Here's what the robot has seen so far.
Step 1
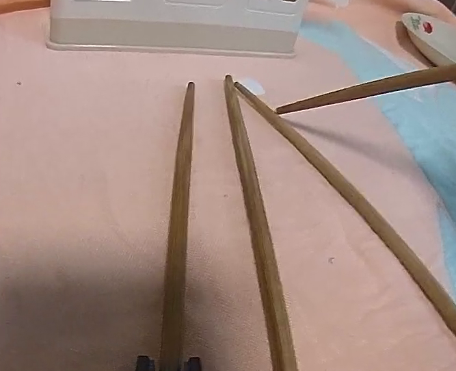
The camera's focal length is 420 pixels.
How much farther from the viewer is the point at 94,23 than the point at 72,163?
8.2 centimetres

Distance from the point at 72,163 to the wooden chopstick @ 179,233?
6.1 centimetres

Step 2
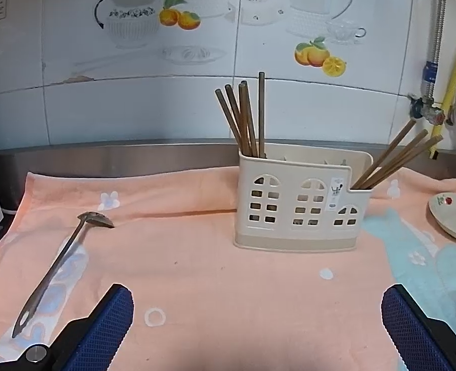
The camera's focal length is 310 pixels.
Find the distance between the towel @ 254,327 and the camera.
32.2 centimetres

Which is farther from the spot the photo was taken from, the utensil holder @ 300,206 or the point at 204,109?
the point at 204,109

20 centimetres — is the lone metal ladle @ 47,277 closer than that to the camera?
no

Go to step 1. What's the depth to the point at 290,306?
15.0 centimetres

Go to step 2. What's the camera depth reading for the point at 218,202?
52.5 centimetres

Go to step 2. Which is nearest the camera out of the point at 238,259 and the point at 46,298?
the point at 46,298

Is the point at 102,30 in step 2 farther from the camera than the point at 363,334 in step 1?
yes

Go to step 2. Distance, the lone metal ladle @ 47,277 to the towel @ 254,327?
27.3 centimetres

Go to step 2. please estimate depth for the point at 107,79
46.4 centimetres

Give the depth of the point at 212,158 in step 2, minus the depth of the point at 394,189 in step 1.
29.6 centimetres

